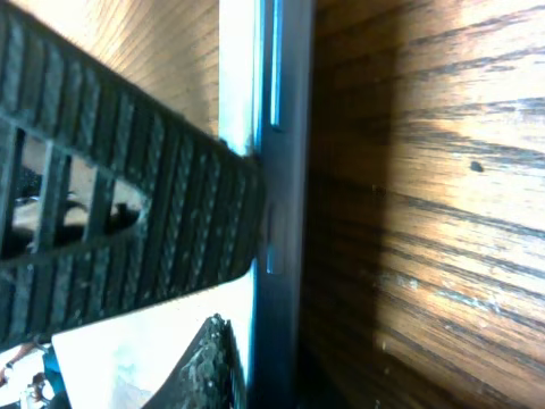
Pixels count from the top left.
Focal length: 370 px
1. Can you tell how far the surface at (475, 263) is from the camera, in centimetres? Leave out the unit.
6.7
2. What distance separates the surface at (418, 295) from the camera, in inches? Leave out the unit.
3.0
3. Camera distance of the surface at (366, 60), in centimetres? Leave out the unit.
8.2
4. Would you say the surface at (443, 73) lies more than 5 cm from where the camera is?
Yes
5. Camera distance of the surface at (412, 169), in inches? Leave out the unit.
3.0
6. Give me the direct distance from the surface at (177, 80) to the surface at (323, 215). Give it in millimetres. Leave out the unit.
101
